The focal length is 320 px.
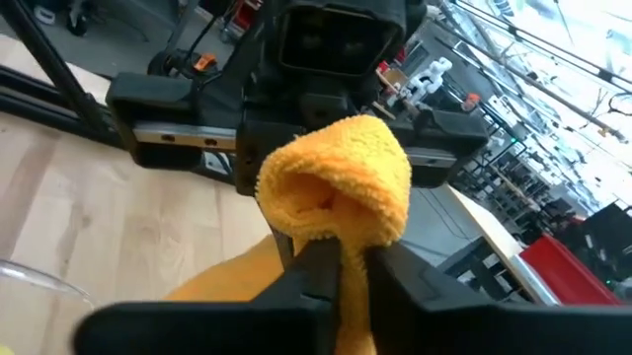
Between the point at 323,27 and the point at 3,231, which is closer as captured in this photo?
the point at 323,27

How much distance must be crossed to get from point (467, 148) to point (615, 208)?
4030mm

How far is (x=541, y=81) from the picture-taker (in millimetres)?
4088

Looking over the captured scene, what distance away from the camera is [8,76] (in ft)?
1.40

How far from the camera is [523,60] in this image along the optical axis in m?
4.23

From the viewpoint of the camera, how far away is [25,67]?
0.46 meters

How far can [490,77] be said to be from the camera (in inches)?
177.29

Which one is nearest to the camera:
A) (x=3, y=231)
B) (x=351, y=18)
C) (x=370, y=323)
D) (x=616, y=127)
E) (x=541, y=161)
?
(x=370, y=323)

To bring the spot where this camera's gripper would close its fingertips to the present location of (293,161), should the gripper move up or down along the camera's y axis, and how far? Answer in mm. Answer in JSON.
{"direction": "up", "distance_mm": 23}

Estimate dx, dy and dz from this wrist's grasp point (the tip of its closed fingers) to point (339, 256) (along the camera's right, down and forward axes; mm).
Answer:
(-5, 2, -27)

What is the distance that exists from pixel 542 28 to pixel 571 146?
4.873 feet

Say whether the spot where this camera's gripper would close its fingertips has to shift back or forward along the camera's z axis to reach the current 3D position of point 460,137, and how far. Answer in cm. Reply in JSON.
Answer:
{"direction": "forward", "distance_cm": 5.6}

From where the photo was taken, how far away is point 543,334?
1.41 inches

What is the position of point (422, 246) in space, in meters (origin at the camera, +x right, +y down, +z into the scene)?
(1.076, 0.707, 3.326)

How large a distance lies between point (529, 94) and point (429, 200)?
1.98 m

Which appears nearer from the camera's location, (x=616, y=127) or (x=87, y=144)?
(x=87, y=144)

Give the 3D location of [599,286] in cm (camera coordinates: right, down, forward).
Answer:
(149.4, 57.6, 168.4)

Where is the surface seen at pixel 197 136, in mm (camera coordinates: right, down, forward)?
(-59, -20, 154)

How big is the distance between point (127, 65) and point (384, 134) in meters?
2.51

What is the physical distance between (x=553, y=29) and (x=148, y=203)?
480.8cm

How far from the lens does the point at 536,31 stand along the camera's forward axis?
12.729ft

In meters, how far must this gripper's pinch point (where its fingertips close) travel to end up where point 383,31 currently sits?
0.09

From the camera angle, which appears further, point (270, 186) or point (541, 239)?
point (541, 239)

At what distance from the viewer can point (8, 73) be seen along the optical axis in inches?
16.94

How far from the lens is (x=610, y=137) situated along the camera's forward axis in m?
3.58

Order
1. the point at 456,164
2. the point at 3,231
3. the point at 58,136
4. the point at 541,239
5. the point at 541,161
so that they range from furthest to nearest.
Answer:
the point at 541,161 > the point at 541,239 > the point at 58,136 > the point at 3,231 > the point at 456,164
